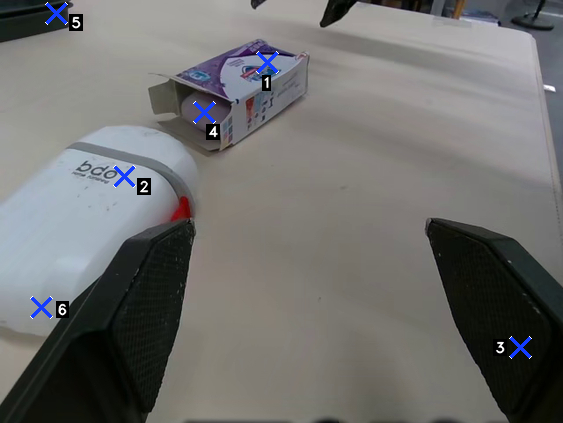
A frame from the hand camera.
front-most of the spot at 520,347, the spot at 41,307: The spot at 520,347.
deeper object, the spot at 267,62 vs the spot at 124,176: The spot at 267,62.
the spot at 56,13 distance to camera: 37.9 cm.
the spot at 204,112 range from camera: 22.4 cm.
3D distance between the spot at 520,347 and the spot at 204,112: 20.8 cm.
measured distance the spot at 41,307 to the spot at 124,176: 6.1 cm.
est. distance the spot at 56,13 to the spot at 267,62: 29.0 cm.
